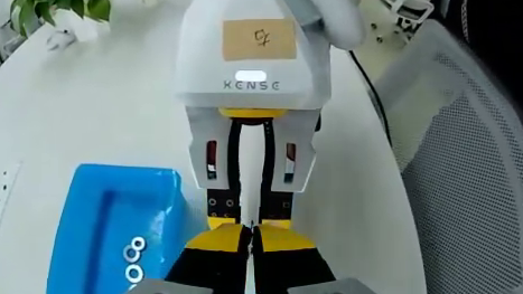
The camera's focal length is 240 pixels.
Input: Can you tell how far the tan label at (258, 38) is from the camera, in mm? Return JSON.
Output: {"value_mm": 77}
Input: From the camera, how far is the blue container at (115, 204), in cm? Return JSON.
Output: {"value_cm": 22.4}
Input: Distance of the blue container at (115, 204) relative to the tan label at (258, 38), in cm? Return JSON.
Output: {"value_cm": 24.6}
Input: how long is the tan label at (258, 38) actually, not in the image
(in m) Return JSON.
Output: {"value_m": 0.025}
